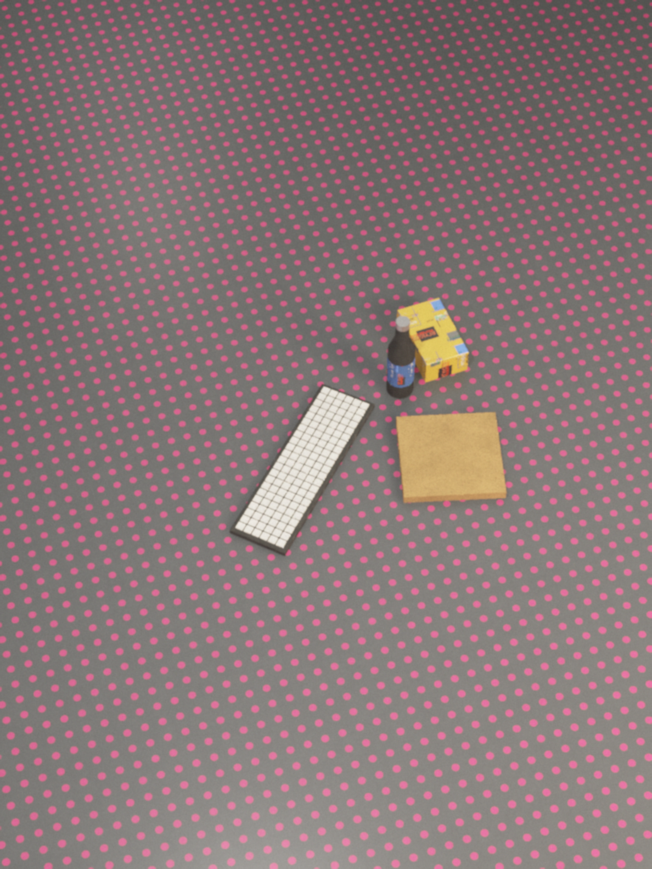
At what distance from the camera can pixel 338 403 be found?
3979 mm

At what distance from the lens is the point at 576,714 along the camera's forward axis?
3.546 m

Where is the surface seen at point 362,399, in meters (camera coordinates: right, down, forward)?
(0.079, -0.078, 3.991)

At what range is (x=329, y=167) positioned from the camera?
14.530 ft

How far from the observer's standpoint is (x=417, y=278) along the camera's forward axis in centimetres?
421.5

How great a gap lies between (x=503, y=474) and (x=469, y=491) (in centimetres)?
8.8

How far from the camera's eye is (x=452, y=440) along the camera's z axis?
3913 mm

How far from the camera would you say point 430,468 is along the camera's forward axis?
3868 mm

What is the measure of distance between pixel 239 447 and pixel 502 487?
57.4 cm

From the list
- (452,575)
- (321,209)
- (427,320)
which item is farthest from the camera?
(321,209)

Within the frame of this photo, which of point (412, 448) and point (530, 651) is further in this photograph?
point (412, 448)

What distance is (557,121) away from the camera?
4.520 m

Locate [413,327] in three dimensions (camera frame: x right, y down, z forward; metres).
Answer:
(0.194, -0.240, 4.047)

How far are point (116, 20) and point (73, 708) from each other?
2.013 m

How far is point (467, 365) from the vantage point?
13.261ft

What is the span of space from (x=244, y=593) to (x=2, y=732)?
560mm

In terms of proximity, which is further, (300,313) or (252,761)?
(300,313)
